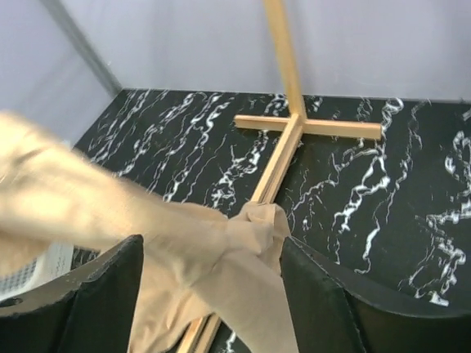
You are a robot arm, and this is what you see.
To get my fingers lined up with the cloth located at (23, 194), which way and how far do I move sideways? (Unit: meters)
left 0.119
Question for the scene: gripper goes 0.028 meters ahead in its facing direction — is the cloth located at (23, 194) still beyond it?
yes
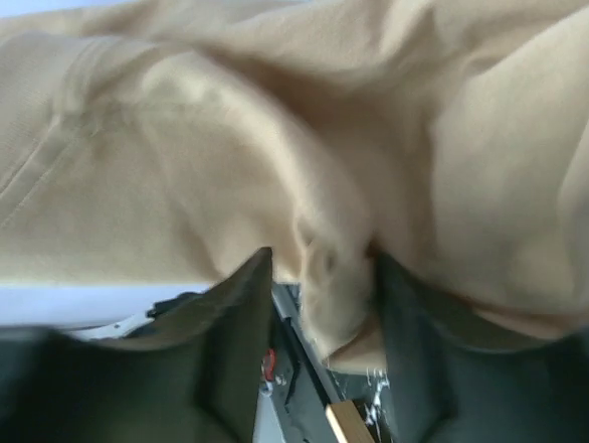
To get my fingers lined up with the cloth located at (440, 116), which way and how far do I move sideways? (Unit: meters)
right 0.037
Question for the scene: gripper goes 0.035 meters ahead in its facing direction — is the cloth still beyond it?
no
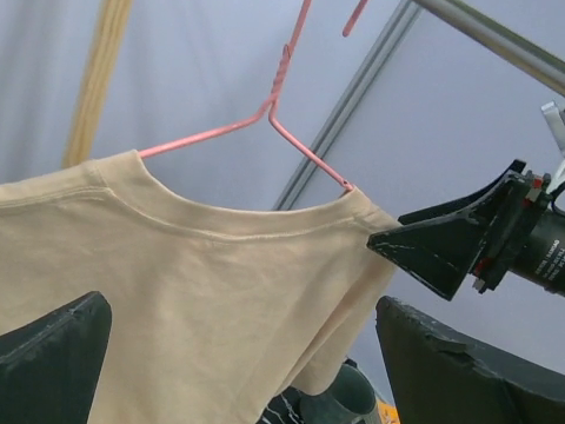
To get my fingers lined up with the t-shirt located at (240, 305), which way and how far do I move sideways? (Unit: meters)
left 0.008
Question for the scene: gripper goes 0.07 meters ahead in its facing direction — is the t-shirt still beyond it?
yes
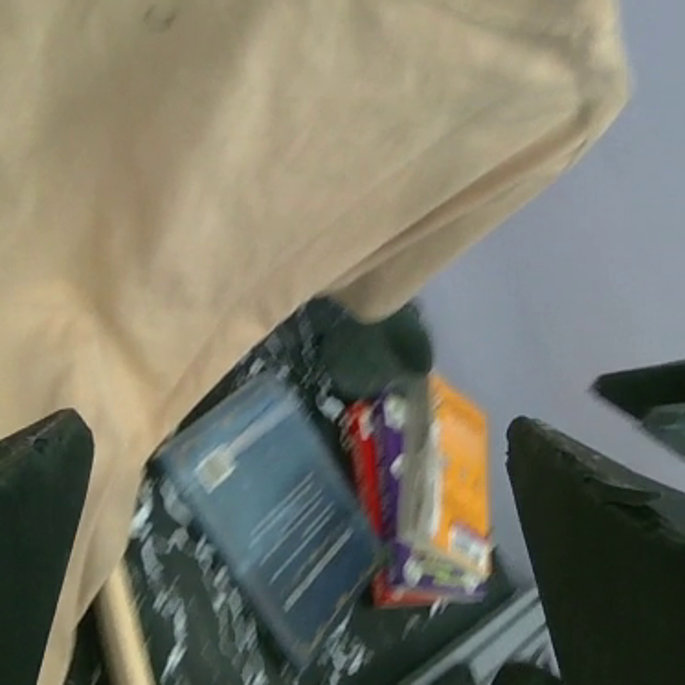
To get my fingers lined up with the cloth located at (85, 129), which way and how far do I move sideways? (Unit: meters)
left 0.114
